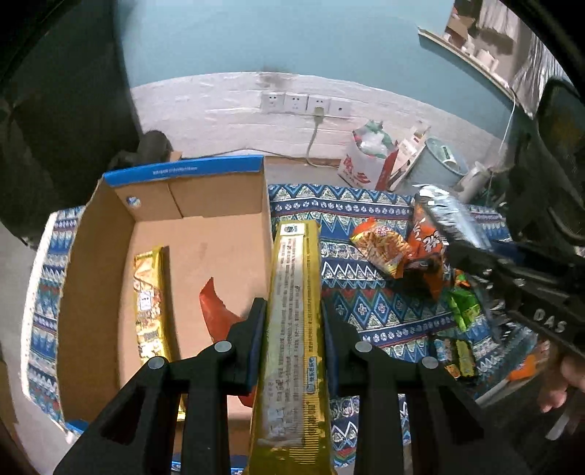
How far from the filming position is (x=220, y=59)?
0.521 meters

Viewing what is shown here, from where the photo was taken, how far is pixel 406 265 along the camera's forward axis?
0.278 metres

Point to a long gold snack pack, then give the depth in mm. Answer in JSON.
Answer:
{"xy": [293, 311], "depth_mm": 106}

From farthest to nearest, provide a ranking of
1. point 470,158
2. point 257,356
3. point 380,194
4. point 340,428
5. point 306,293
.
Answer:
1. point 470,158
2. point 380,194
3. point 340,428
4. point 306,293
5. point 257,356

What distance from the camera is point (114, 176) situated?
217 mm

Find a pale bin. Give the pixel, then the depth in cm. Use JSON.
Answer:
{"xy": [439, 164], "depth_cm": 71.7}

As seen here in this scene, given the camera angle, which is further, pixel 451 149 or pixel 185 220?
pixel 451 149

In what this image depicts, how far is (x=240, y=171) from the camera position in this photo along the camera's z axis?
0.838ft

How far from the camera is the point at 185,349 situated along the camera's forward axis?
0.234m

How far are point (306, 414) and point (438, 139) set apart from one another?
3.907 feet

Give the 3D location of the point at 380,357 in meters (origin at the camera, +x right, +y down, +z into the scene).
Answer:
(0.032, 0.040, 0.070)

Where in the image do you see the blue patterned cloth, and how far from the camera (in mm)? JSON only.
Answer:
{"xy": [366, 300], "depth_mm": 290}

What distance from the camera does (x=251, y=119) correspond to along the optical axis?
2.479ft

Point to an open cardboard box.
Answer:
(88,263)

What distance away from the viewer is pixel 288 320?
0.103m

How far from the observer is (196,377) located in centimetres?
6.0

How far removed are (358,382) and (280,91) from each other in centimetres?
85.0

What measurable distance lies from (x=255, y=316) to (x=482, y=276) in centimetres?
14.5

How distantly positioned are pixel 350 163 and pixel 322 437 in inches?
34.15

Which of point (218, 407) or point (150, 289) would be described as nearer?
point (218, 407)

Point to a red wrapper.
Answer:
(216, 311)

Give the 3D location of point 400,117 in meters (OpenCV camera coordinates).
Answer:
(0.461, -0.546, 0.750)
